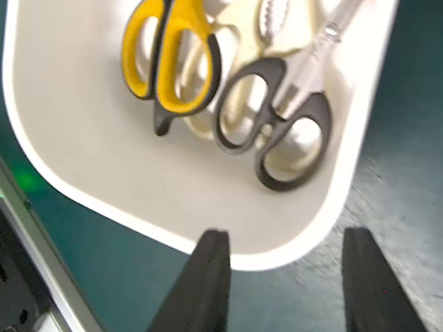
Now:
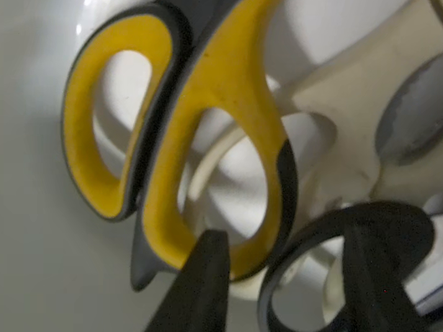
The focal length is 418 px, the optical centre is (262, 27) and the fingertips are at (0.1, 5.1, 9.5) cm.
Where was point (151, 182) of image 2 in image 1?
[159, 72]
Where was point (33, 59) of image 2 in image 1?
[107, 31]
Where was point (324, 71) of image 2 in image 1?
[229, 4]
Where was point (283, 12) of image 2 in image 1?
out of view
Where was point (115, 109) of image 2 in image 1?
[143, 48]
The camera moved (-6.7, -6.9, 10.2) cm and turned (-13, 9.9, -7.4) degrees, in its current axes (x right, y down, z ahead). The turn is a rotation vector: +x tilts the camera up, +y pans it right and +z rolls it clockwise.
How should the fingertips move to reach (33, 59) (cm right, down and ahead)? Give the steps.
Match in image 1: (107, 31)
Lens distortion: small
Corrected for the turn = (107, 31) rotated by (13, -9.9, 7.4) degrees = (19, -97)
Shift in y = -97 - 59 = -156 px
Pixels from centre = -97 - 27 = -124 px
Depth = (focal length * move down - pixels from centre * move ahead) / shift = (418 * (-6.9) - (-124) * 10.2) / (-156) = (-2884.2 - (-1264.8)) / (-156) = -1619.4 / (-156) = 10.4 cm
Right of the camera = (x - centre x) * depth / focal length = (33 - 262) * 10.4 / 418 = -5.7 cm
Down from the camera = (y - centre y) * depth / focal length = (59 - 27) * 10.4 / 418 = 0.8 cm
Offset = (right, down, depth) - fingertips = (-5.7, 0.8, 10.4) - (0.1, 5.1, 9.5) = (-5.8, -4.3, 0.9) cm
Would closing now pinch that exact spot? no
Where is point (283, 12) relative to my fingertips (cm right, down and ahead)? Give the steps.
Match in image 1: out of view, so can't triangulate
Depth by eye ≈ 11.0 cm
Right of the camera = (x - centre x) * depth / focal length = (283 - 262) * 11.0 / 418 = 0.6 cm
Down from the camera = (y - centre y) * depth / focal length = (12 - 27) * 11.0 / 418 = -0.4 cm
Offset = (right, down, depth) - fingertips = (0.6, -0.4, 11.0) - (0.1, 5.1, 9.5) = (0.5, -5.5, 1.5) cm
Would closing now pinch that exact spot? no
